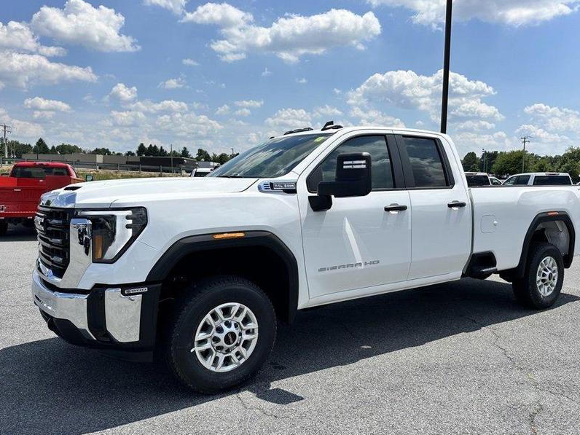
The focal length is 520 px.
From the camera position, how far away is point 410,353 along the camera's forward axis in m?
4.65

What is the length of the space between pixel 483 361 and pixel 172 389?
2601 mm

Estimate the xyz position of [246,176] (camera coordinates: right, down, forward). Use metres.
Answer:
(-0.38, -0.36, 4.57)

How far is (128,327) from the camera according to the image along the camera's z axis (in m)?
3.42

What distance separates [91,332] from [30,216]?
10660mm

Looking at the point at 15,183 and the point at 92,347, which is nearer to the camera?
the point at 92,347

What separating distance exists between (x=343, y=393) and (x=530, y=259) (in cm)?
339

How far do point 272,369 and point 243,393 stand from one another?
1.67 feet

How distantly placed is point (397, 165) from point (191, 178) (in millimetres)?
1924

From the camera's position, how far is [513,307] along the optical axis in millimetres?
6342

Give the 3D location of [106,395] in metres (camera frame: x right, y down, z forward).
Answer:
(-1.33, 1.29, 3.79)

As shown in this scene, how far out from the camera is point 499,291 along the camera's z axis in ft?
24.0

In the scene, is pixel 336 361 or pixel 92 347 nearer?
pixel 92 347

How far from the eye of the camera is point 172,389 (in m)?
3.88

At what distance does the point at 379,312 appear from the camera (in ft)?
20.0

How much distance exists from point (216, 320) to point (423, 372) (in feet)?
5.72

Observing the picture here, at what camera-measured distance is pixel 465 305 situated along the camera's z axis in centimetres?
646

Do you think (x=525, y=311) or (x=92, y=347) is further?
(x=525, y=311)

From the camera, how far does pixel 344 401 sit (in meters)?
3.64

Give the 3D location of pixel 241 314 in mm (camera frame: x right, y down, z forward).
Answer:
(-353, 709, 3802)

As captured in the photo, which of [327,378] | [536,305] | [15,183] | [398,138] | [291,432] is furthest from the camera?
[15,183]

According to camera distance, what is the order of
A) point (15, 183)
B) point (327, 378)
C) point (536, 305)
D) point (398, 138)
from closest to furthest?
point (327, 378) < point (398, 138) < point (536, 305) < point (15, 183)

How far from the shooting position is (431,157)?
17.3 feet
